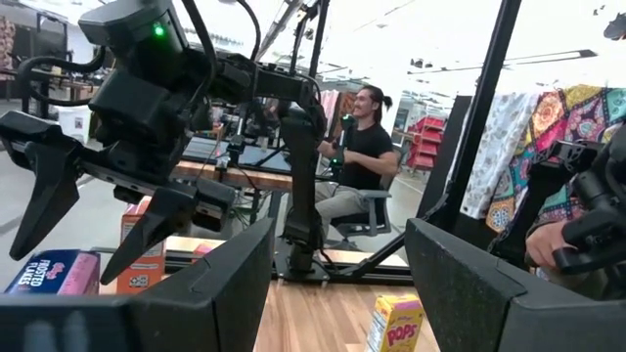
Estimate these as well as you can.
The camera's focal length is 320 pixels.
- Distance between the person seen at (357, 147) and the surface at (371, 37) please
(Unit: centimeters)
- approx 330.6cm
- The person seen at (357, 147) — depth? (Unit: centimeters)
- Looks like 232.5cm.
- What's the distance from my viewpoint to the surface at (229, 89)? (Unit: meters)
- The camera is 0.349m from the surface at (229, 89).
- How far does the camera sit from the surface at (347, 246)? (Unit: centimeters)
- Depth: 264.4cm.
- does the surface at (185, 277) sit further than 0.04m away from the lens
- yes
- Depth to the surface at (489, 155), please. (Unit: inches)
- It's roughly 121.7in from the lens.
